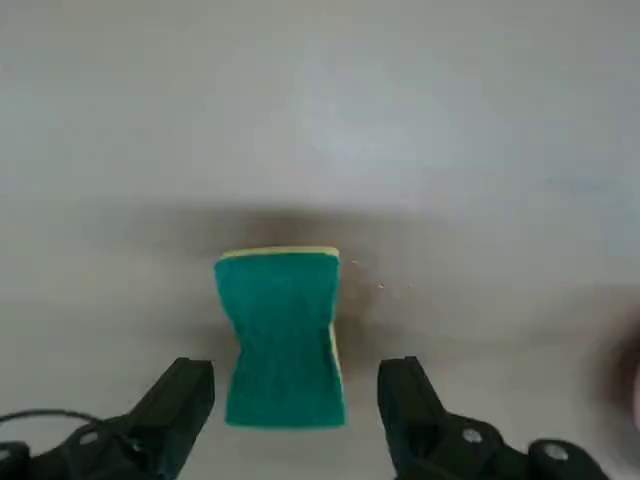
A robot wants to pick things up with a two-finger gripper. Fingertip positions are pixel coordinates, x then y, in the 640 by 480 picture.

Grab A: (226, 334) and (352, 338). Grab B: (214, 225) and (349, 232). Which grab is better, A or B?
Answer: A

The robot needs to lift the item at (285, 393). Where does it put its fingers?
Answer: [[223, 330], [352, 325]]

